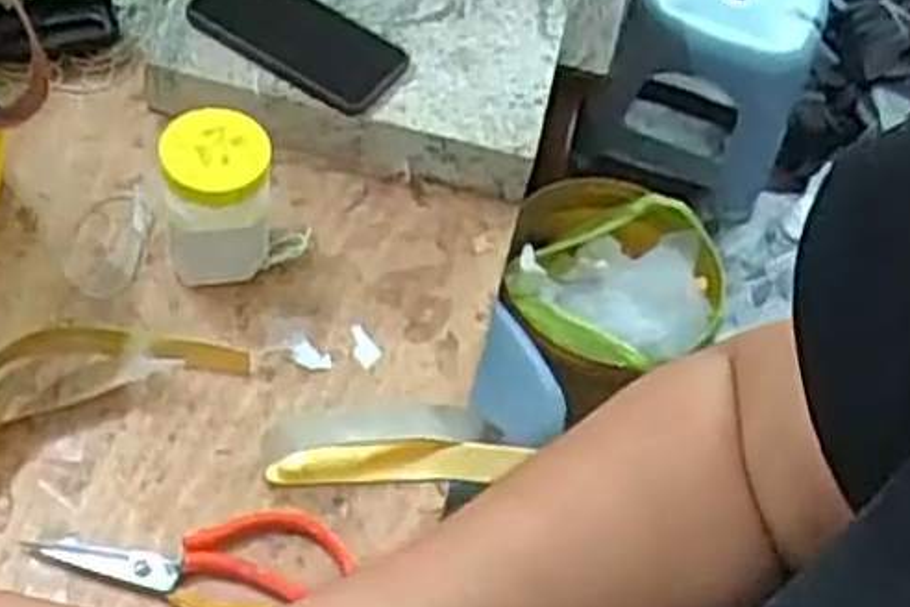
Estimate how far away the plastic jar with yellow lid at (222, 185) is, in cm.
79.6
